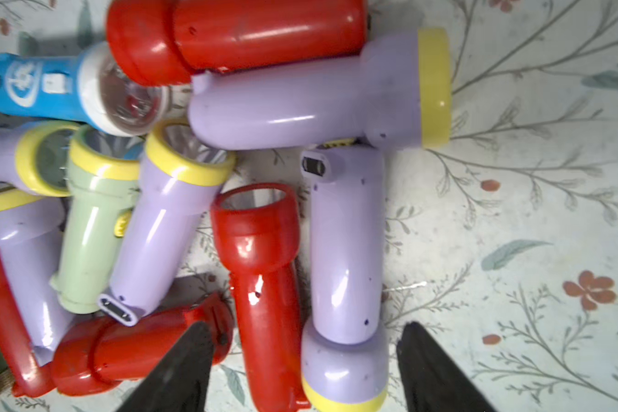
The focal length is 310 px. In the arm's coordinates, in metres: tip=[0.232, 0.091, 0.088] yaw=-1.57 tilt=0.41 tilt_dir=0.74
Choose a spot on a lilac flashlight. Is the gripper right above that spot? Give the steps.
Lilac flashlight: pixel (348, 246)
Where the gripper would land: (341, 263)
Offset right in the image ≈ 0.003 m
Offset up in the image ≈ 0.008 m
Image right, in the arm's axes = (cos(yaw), sin(yaw)) = (cos(-1.57), sin(-1.57)) = (0.001, -1.000)
Image up, in the arm's axes = (-sin(yaw), cos(yaw)) = (1.000, 0.001)
Move = offset right × image right + offset up × image up = 0.003 × (0.001, -1.000) + 0.008 × (1.000, 0.001) = (0.008, -0.003) m
Target = tip + move = (0.232, 0.091) + (0.008, -0.003) = (0.240, 0.088) m
Length of the move = √(0.008² + (-0.003)²) = 0.009 m
Lined up (within 0.02 m)? 0.009 < 0.02, so yes
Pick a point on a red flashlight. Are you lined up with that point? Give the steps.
Red flashlight: pixel (263, 299)
Where the gripper would land: (341, 263)
Offset right in the image ≈ -0.040 m
Offset up in the image ≈ -0.025 m
Image right, in the arm's axes = (cos(yaw), sin(yaw)) = (cos(-1.57), sin(-1.57)) = (0.001, -1.000)
Image up, in the arm's axes = (-sin(yaw), cos(yaw)) = (1.000, 0.001)
Move = offset right × image right + offset up × image up = -0.040 × (0.001, -1.000) + (-0.025) × (1.000, 0.001) = (-0.025, 0.040) m
Target = tip + move = (0.232, 0.091) + (-0.025, 0.040) = (0.207, 0.131) m
Length of the move = √((-0.025)² + 0.040²) = 0.047 m
Lined up (within 0.02 m)? 0.047 ≥ 0.02, so no
